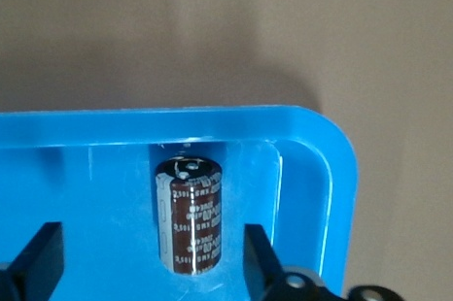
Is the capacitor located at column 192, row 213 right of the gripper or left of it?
right

